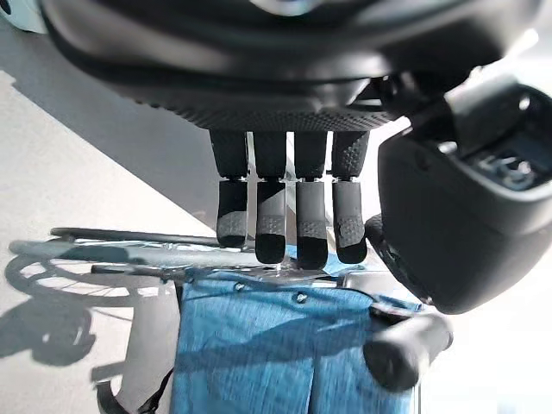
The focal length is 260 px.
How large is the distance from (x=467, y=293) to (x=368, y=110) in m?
0.05

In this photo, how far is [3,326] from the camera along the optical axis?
1.883 feet

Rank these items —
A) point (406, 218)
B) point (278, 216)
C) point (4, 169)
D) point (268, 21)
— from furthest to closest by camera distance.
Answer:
point (4, 169)
point (278, 216)
point (406, 218)
point (268, 21)

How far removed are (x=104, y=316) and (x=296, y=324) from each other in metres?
0.68

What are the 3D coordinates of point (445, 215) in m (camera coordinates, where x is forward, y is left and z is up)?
(0.060, -0.036, 0.000)

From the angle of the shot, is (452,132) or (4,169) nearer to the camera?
(452,132)

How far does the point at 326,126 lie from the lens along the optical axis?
83mm

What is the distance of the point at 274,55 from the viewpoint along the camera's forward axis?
1.83 inches

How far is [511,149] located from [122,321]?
989 mm

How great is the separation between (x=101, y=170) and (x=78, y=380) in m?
0.58

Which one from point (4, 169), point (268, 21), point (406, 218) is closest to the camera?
point (268, 21)

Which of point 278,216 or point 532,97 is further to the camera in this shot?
point 278,216

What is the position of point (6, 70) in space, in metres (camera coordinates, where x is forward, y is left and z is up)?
(0.569, 0.632, 0.326)

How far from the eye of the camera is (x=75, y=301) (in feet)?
2.30

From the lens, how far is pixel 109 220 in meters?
0.76

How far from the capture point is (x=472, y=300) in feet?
0.23

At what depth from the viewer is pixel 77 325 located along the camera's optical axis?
27.66 inches

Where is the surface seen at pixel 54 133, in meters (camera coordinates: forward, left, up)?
(0.657, 0.589, 0.209)

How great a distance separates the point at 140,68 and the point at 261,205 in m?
0.10

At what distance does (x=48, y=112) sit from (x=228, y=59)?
2.794 feet

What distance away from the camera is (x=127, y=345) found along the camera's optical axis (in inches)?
31.96

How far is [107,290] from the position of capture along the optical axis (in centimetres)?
76.8

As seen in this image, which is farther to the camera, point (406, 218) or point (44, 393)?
point (44, 393)
